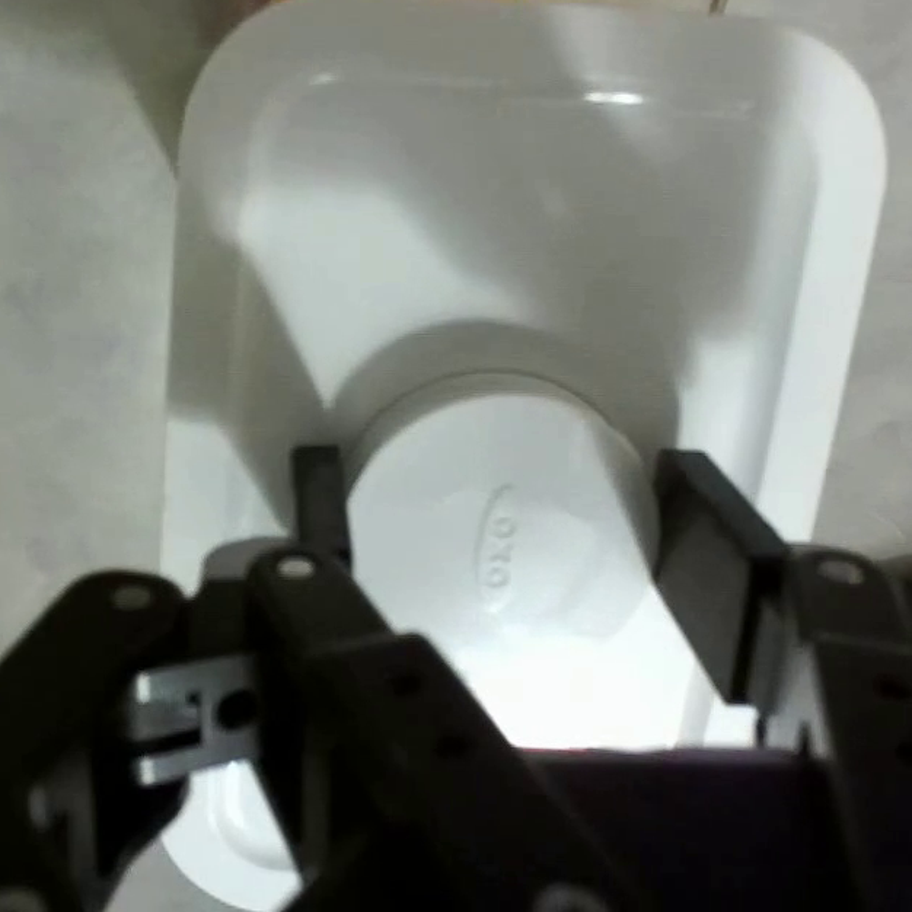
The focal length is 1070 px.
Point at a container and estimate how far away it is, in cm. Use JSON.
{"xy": [529, 200], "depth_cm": 15.5}
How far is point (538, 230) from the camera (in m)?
0.157
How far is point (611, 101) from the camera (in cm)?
15.0
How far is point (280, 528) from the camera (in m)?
0.169
